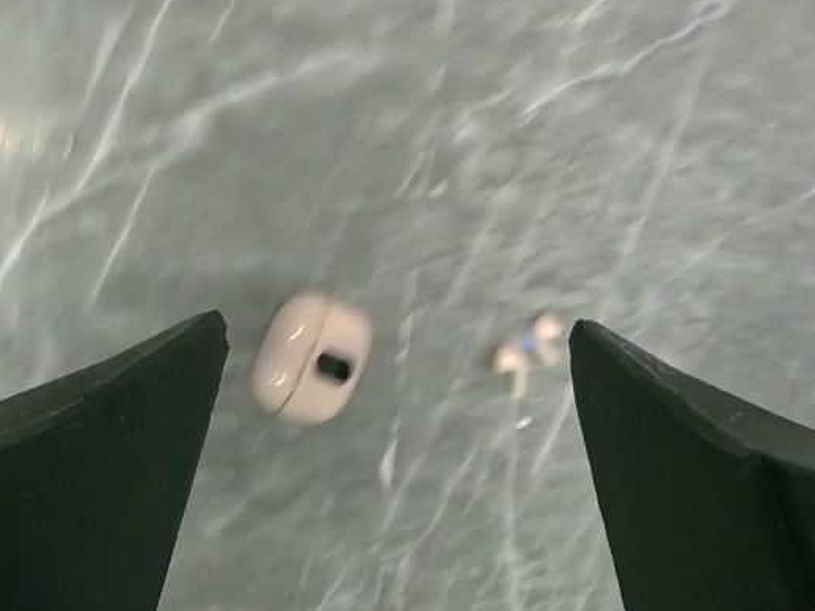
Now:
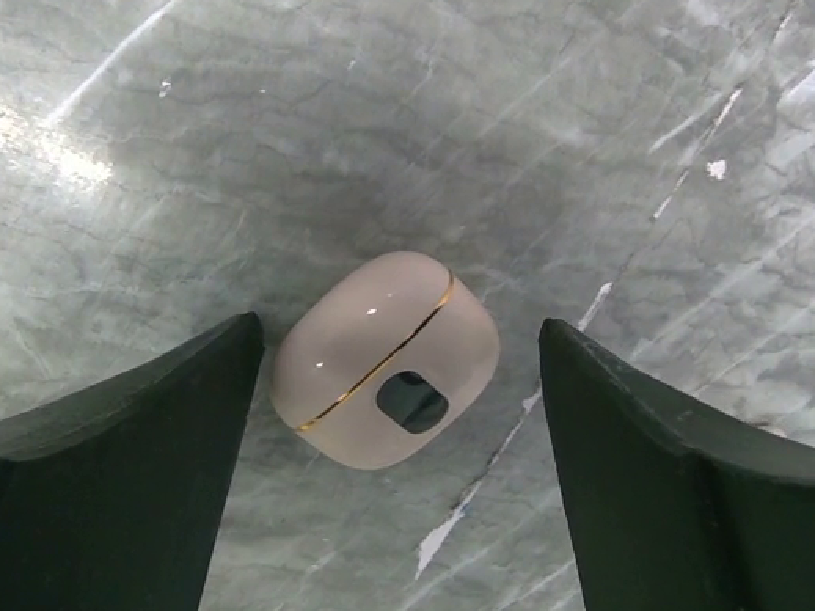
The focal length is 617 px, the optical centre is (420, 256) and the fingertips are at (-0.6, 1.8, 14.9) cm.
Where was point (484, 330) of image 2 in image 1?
[356, 320]
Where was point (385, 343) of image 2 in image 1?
[306, 346]
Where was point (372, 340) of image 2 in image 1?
[298, 348]
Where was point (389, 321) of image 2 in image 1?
[303, 332]
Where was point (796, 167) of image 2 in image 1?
[477, 174]
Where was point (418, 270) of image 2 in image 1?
[308, 302]
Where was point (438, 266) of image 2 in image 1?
[319, 295]
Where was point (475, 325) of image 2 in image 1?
[350, 319]
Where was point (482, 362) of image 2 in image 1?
[360, 335]
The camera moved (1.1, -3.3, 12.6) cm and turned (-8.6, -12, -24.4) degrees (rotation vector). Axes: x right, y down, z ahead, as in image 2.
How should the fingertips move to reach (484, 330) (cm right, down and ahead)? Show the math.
In image 1: (356, 320)
Lens distortion: small
Without the rotation = (356, 320) rotated by (8.6, 12, 24.4) degrees = (481, 225)
Parallax in y = 225 − 330 = -105 px
Pixels from centre = 225 − 256 = -31 px
Depth = (focal length × move down − pixels from centre × move ahead) ÷ parallax = (617 × (-3.3) − (-31) × 12.6) ÷ (-105) = (-2036.1 − (-390.6)) ÷ (-105) = -1645.5 ÷ (-105) = 15.7 cm
Right of the camera = (x − centre x) × depth ÷ focal length = (484 − 420) × 15.7 ÷ 617 = 1.6 cm
Down from the camera = (y − centre y) × depth ÷ focal length = (330 − 256) × 15.7 ÷ 617 = 1.9 cm
Offset = (right, down, depth) − fingertips = (1.6, 1.9, 15.7) − (-0.6, 1.8, 14.9) = (2.2, 0.1, 0.8) cm
Between the fingers? maybe
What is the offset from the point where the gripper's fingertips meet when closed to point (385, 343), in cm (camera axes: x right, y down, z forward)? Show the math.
In image 1: (306, 346)
Lens distortion: small
Without the rotation = (306, 346) rotated by (8.6, 12, 24.4) degrees = (426, 228)
Parallax in y = 228 − 343 = -115 px
Pixels from centre = 228 − 256 = -28 px
Depth = (focal length × move down − pixels from centre × move ahead) ÷ parallax = (617 × (-3.3) − (-28) × 12.6) ÷ (-115) = (-2036.1 − (-352.8)) ÷ (-115) = -1683.3 ÷ (-115) = 14.6 cm
Right of the camera = (x − centre x) × depth ÷ focal length = (385 − 420) × 14.6 ÷ 617 = -0.8 cm
Down from the camera = (y − centre y) × depth ÷ focal length = (343 − 256) × 14.6 ÷ 617 = 2.1 cm
Offset = (right, down, depth) − fingertips = (-0.8, 2.1, 14.6) − (-0.6, 1.8, 14.9) = (-0.2, 0.3, -0.3) cm
Between the fingers? yes
